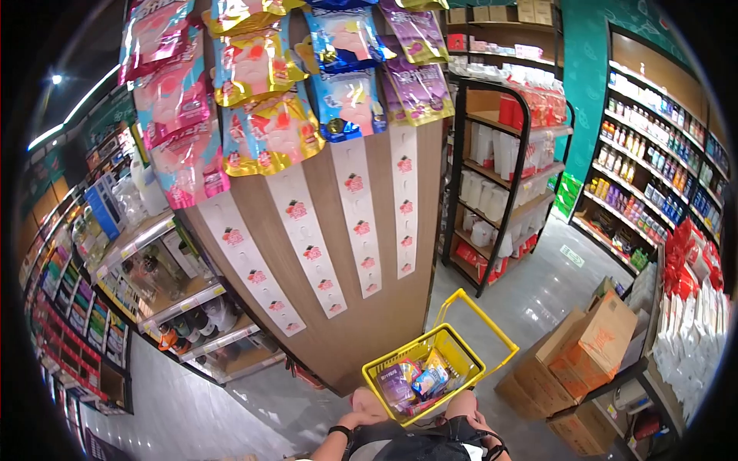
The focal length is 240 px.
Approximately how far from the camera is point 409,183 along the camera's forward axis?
48.7 cm

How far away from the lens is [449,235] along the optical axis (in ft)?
5.424

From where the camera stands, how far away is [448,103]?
33.3 cm

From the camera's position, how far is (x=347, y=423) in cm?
46.4

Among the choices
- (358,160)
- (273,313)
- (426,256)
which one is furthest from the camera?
(426,256)

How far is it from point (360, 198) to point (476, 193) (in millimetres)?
1040

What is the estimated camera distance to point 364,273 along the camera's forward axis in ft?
1.865

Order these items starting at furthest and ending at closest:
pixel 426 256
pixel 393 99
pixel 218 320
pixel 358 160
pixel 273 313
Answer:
pixel 218 320 > pixel 426 256 > pixel 273 313 > pixel 358 160 > pixel 393 99

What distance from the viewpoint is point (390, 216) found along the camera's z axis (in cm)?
51.5

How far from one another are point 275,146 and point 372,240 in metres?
0.304

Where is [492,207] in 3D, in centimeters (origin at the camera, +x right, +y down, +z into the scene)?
(63.4, -18.7, 120.4)

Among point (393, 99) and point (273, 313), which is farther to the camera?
point (273, 313)

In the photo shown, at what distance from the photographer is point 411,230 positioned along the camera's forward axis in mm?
572

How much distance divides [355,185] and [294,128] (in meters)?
0.178

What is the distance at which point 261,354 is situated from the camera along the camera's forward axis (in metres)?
1.285

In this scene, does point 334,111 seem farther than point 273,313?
No

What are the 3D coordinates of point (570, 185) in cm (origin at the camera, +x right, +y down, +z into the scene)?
(215.4, -62.4, 195.2)

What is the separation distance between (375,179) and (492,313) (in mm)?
1723

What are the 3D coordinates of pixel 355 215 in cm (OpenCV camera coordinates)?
(-4.7, -5.0, 45.9)

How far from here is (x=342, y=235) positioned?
47.3cm

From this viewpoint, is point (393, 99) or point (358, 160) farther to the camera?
point (358, 160)

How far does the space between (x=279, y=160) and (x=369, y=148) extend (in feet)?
0.618

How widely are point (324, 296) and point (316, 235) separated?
179 mm
